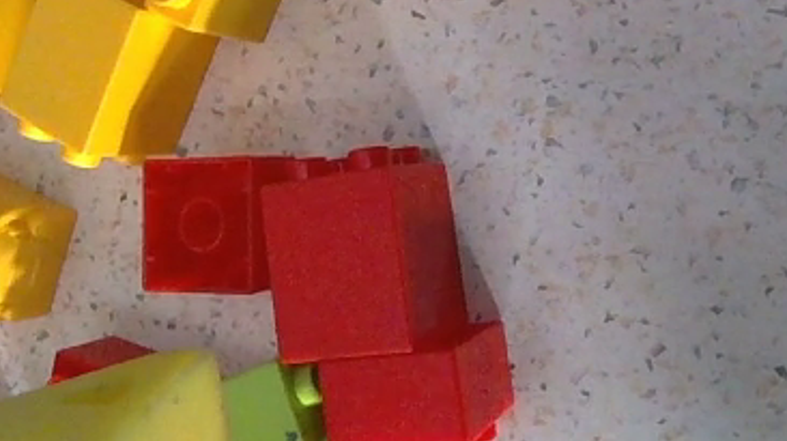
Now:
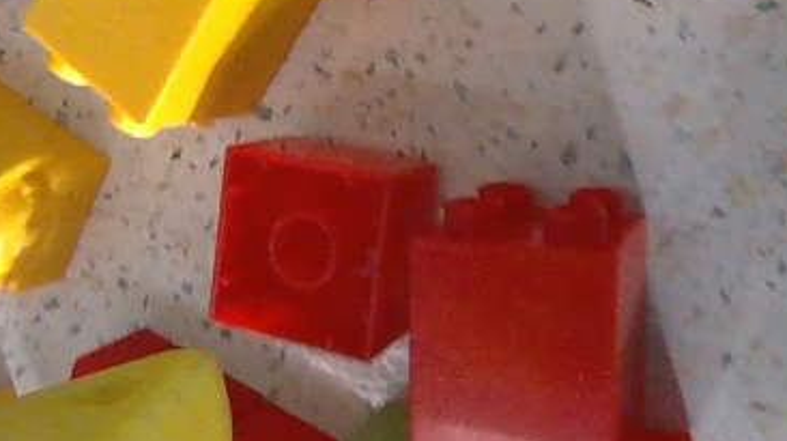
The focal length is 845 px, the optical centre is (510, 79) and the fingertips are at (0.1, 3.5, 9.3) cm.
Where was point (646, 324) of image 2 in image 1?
[457, 245]
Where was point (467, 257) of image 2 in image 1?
[296, 191]
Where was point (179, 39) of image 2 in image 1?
[100, 89]
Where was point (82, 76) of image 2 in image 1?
[42, 131]
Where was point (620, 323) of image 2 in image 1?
[399, 215]
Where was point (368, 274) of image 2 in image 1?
[245, 229]
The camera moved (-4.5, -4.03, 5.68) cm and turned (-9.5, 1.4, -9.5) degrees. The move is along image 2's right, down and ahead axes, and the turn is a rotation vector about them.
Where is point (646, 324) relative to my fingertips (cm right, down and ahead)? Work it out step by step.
Match in image 1: (457, 245)
Lens distortion: small
With the camera's turn undone = (457, 245) rotated by (9.5, -1.4, 9.5) degrees = (423, 91)
Disparity in y = 91 - 324 = -233 px
Pixels from centre = 91 - 79 = 12 px
Depth = (focal length * move down - pixels from centre * move ahead) / disparity = (845 * (-4.03) - 12 * 5.68) / (-233) = (-3405.35 - 68.16) / (-233) = -3473.51 / (-233) = 14.9 cm
Right of the camera = (x - centre x) * depth / focal length = (646 - 510) * 14.9 / 845 = 2.4 cm
Down from the camera = (y - centre y) * depth / focal length = (324 - 79) * 14.9 / 845 = 4.3 cm
From the fingertips = (right, down, depth) - fingertips = (2.4, 4.3, 14.9) - (0.1, 3.5, 9.3) = (2.3, 0.8, 5.6) cm
Between the fingers? no
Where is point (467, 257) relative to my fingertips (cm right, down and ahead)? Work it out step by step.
Match in image 1: (296, 191)
Lens distortion: small
With the camera's turn undone = (296, 191) rotated by (9.5, -1.4, 9.5) degrees = (271, 13)
Disparity in y = 13 - 257 = -244 px
Pixels from centre = 13 - 79 = -66 px
Depth = (focal length * move down - pixels from centre * move ahead) / disparity = (845 * (-4.03) - (-66) * 5.68) / (-244) = (-3405.35 - (-374.88)) / (-244) = -3030.47 / (-244) = 12.4 cm
Right of the camera = (x - centre x) * depth / focal length = (467 - 510) * 12.4 / 845 = -0.6 cm
Down from the camera = (y - centre y) * depth / focal length = (257 - 79) * 12.4 / 845 = 2.6 cm
From the fingertips = (right, down, depth) - fingertips = (-0.6, 2.6, 12.4) - (0.1, 3.5, 9.3) = (-0.7, -0.9, 3.1) cm
Between the fingers? no
